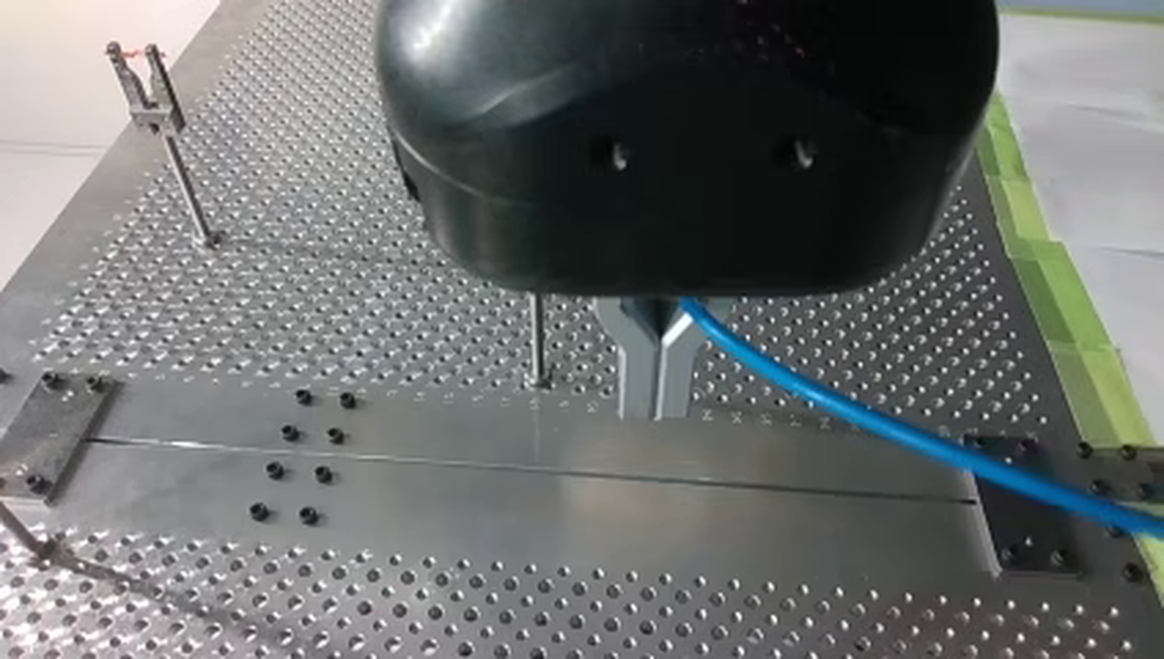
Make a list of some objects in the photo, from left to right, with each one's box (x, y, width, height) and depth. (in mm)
1. thin metal rod: [0, 502, 47, 55], 463 mm
2. metal post with clamp: [107, 41, 115, 206], 583 mm
3. thin metal rod: [162, 135, 55, 112], 666 mm
4. thin metal rod: [527, 294, 22, 93], 587 mm

